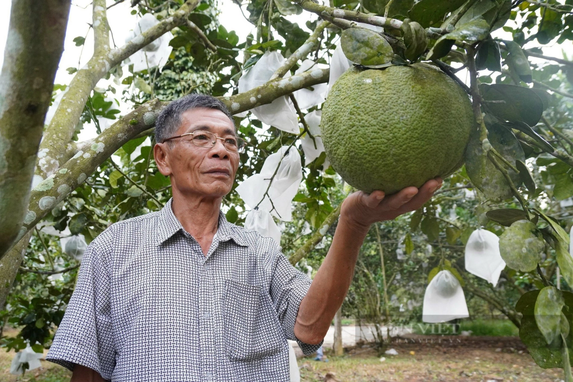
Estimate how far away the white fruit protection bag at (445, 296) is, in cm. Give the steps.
Edge pixels: (444, 269), (444, 322)
True size ≈ 25.4 cm
Size in pixels = 322 - 269 = 53 px
Focal length ≈ 470 px
Distance = focal length × true size / size in pixels = 470 × 25.4 / 53 = 225.2 cm
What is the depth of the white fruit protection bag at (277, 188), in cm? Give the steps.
Edge pixels: (283, 145), (283, 220)
True size ≈ 27.9 cm
Size in pixels = 220 - 145 = 75 px
Distance = focal length × true size / size in pixels = 470 × 27.9 / 75 = 174.8 cm
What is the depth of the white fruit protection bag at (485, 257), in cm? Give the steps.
Edge pixels: (495, 234), (475, 275)
True size ≈ 19.2 cm
Size in pixels = √((495 - 475)² + (275 - 234)²) = 46 px
Distance = focal length × true size / size in pixels = 470 × 19.2 / 46 = 196.2 cm
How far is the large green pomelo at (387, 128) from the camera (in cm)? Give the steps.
Edge pixels: (320, 126), (473, 126)
True size ≈ 19.8 cm
Size in pixels = 473 - 320 = 153 px
Distance = focal length × true size / size in pixels = 470 × 19.8 / 153 = 60.8 cm
